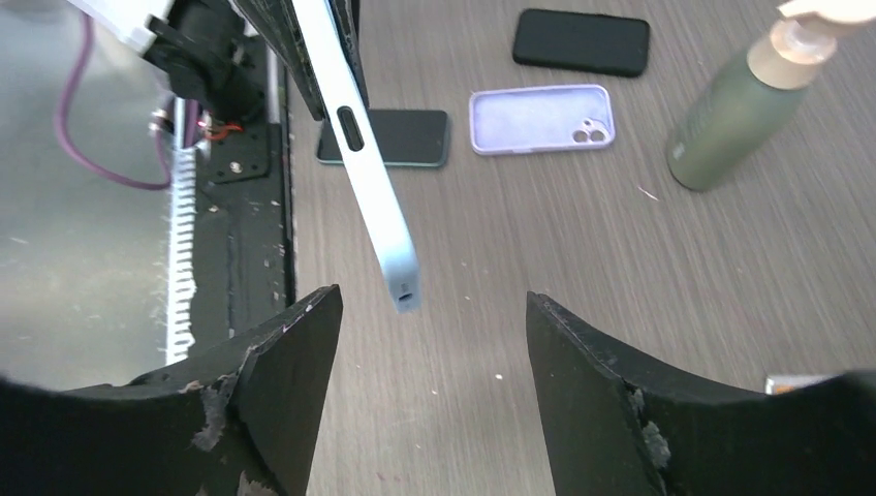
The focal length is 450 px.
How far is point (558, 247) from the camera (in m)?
0.450
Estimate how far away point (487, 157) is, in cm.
48.7
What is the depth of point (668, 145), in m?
0.464
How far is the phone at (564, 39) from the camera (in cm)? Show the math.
True size: about 14.9 cm
Edges: (515, 34), (648, 49)
Size in the image = sqrt((648 - 515)^2 + (49 - 34)^2) = 134 px
Depth = focal length * true size / size in the image = 450 * 14.9 / 134 = 50.0 cm
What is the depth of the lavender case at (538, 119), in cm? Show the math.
True size: about 15.5 cm
Edges: (470, 124), (612, 115)
Size in the image = sqrt((612 - 470)^2 + (124 - 115)^2) = 142 px
Depth = focal length * true size / size in the image = 450 * 15.5 / 142 = 49.1 cm
